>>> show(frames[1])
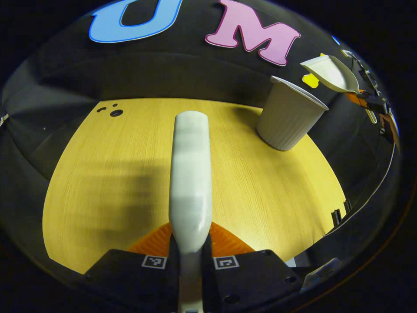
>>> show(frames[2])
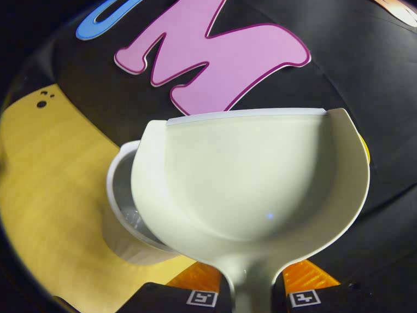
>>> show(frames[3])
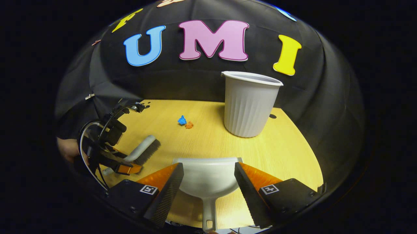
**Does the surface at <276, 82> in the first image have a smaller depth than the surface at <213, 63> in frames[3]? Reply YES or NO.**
YES.

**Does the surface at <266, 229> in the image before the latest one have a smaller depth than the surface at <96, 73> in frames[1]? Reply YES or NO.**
YES.

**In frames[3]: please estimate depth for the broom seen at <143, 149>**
Approx. 0.274 m.

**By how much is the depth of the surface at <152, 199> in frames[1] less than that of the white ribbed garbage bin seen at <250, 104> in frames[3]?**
0.051 m.

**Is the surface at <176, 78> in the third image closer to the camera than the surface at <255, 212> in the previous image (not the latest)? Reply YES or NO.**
NO.

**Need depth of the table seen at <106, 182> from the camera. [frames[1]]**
Approx. 0.235 m.

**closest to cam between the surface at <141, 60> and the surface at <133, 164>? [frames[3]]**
The surface at <133, 164>.

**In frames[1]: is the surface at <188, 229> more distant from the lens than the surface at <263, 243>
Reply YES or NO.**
NO.

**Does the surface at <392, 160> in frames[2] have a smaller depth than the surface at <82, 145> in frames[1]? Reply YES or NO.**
NO.

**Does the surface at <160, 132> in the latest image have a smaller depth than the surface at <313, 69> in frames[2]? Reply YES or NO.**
NO.

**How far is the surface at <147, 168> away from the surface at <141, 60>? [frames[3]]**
Approx. 0.669 m.

